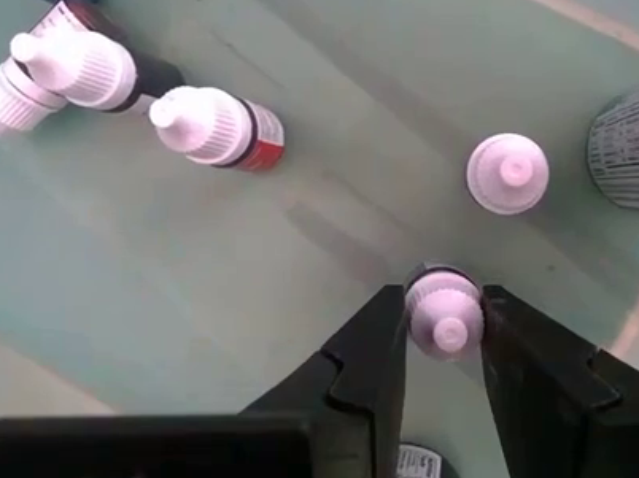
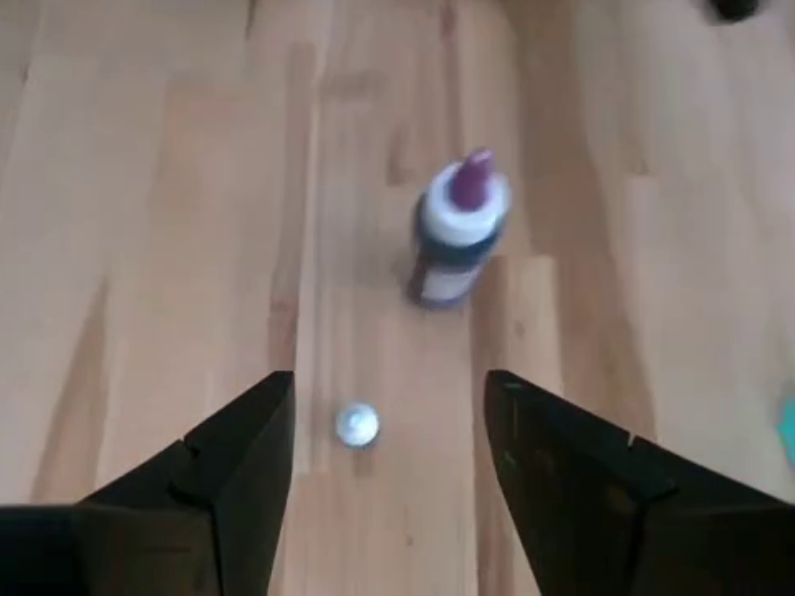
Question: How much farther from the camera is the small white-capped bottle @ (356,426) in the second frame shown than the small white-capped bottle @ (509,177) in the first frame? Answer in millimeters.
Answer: 124 millimetres.

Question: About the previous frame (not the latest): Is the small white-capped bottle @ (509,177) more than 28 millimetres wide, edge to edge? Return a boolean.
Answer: False

